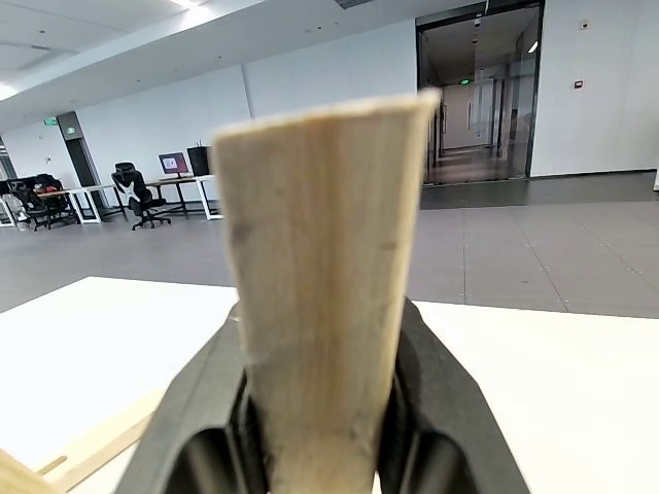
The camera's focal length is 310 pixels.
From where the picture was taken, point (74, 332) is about 50.0 cm away.
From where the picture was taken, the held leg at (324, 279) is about 5.1 cm away.
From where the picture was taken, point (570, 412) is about 26.4 cm away.
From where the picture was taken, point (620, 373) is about 29.6 cm away.
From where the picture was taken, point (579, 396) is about 27.8 cm away.
